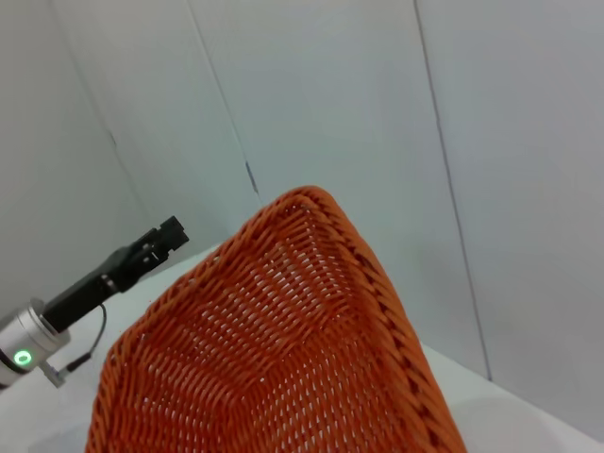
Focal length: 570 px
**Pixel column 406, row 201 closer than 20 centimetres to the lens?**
no

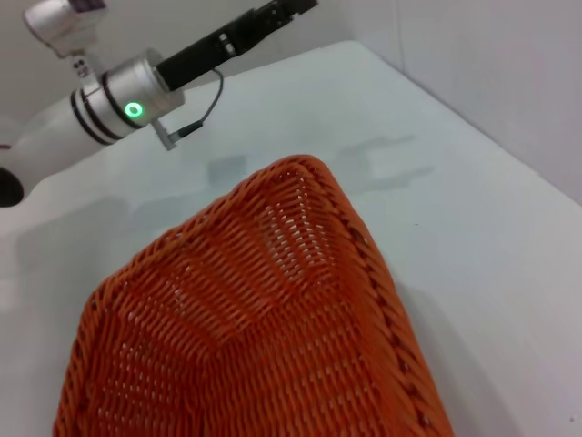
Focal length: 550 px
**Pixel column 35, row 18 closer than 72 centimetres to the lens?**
yes

